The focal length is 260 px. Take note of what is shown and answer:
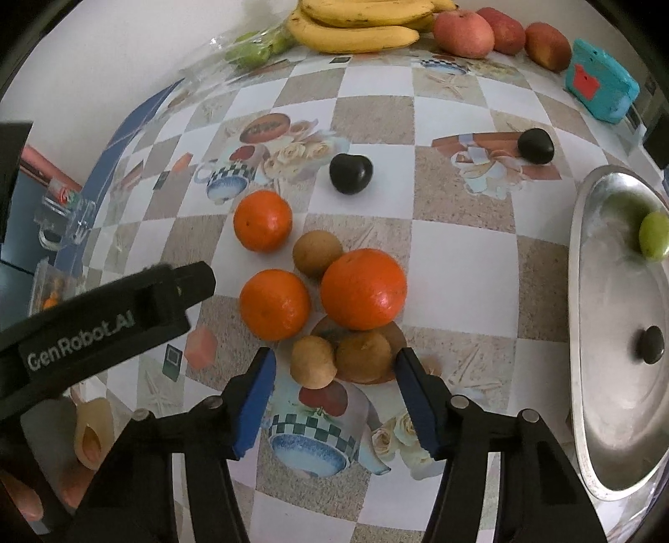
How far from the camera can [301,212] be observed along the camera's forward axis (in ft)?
0.531

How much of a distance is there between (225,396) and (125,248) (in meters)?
0.248

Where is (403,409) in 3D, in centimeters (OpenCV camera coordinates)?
(3.6, 6.3, 11.8)

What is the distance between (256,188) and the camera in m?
0.178

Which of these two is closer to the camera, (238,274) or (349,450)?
(349,450)

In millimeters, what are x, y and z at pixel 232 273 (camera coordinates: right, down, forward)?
(-67, -9, 163)

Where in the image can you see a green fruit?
(654, 234)

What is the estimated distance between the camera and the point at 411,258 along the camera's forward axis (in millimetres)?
137

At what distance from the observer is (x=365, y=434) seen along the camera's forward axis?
11.8 centimetres

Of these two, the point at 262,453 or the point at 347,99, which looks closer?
the point at 262,453

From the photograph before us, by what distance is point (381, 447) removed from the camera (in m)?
0.114

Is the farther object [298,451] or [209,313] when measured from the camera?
[209,313]

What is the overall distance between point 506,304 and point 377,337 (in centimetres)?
7.5

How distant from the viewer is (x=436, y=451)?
61mm

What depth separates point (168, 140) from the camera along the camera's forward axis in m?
0.244

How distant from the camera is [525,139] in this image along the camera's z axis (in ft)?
0.390

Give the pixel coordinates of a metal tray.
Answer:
[586,293]

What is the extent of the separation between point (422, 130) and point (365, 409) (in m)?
0.188

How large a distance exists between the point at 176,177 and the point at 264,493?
0.954ft
